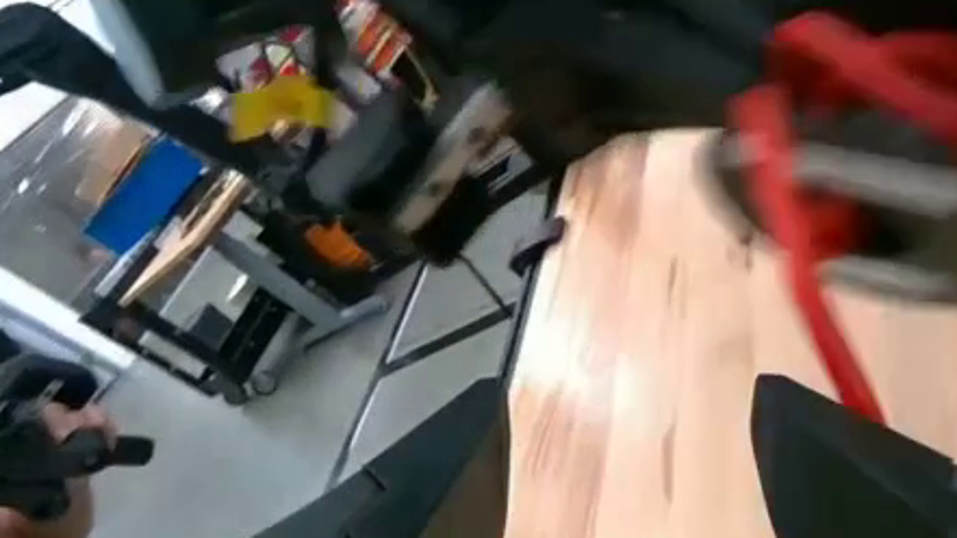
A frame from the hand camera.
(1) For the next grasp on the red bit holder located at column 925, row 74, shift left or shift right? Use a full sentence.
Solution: Horizontally, the red bit holder located at column 925, row 74 is offset from the gripper to the right.
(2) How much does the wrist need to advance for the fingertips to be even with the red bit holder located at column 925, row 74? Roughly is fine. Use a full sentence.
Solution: The forward offset of the red bit holder located at column 925, row 74 from the gripper's fingertips along the approach axis is 1 inch.
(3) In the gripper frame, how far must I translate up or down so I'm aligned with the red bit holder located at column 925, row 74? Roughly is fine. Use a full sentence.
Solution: Seen from the wrist camera, the red bit holder located at column 925, row 74 sits off the gripper axis vertically, at 2 inches up.
